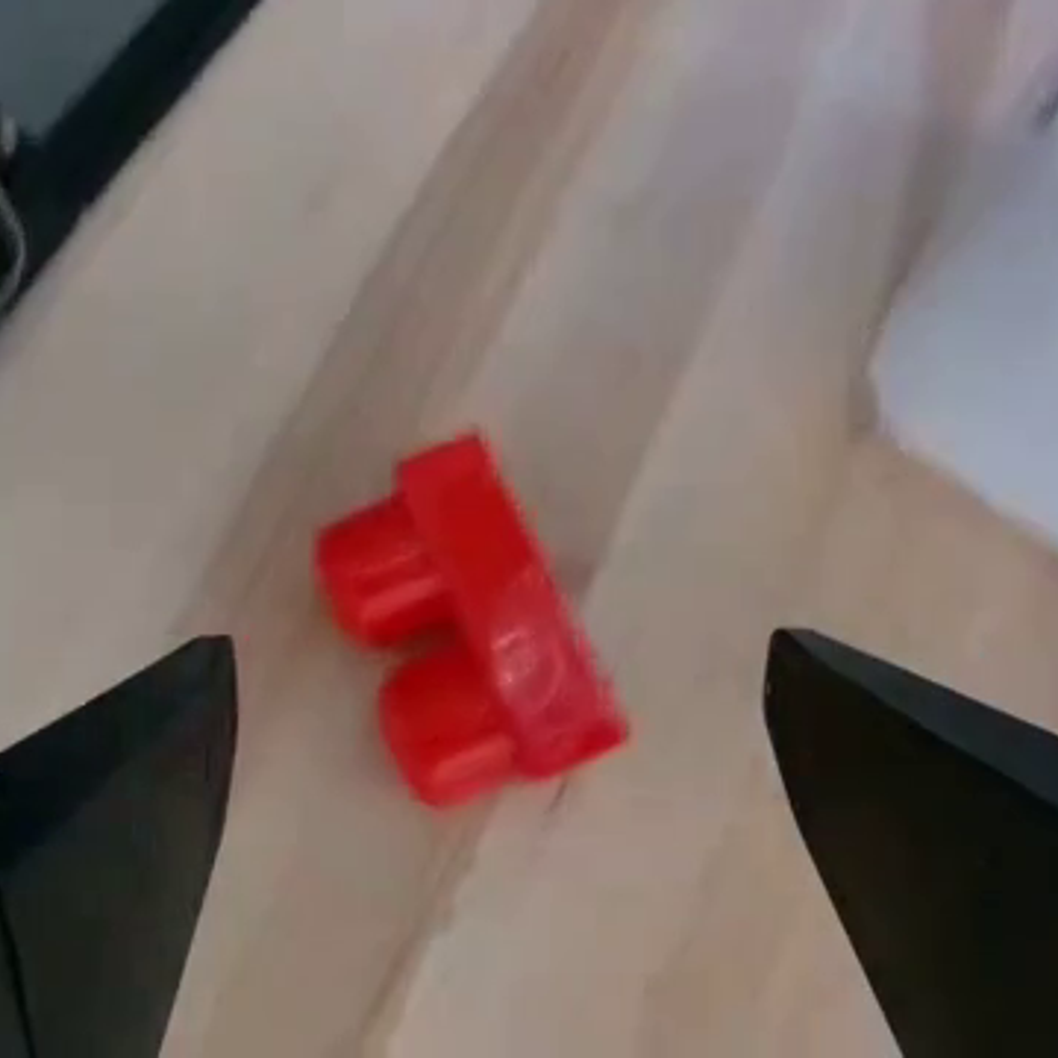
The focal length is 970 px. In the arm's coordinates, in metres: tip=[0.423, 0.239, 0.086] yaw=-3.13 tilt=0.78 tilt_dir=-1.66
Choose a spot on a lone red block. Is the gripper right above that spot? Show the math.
Lone red block: pixel (468, 662)
Spot straight below the gripper: (461, 776)
Offset right in the picture: about 0.000 m
Offset up in the picture: about 0.019 m
Picture right, in the arm's axes = (cos(yaw), sin(yaw)) = (cos(-3.13), sin(-3.13)) = (-1.000, -0.012)
Picture up, in the arm's axes = (-sin(yaw), cos(yaw)) = (0.012, -1.000)
Move = offset right * picture right + offset up * picture up = 0.000 * (-1.000, -0.012) + 0.019 * (0.012, -1.000) = (0.000, -0.019) m
New position = tip + move = (0.423, 0.239) + (0.000, -0.019) = (0.423, 0.220) m
Distance to move = sqrt(0.000^2 + (-0.019)^2) = 0.019 m
Lined up (within 0.02 m)? 0.019 < 0.02, so yes
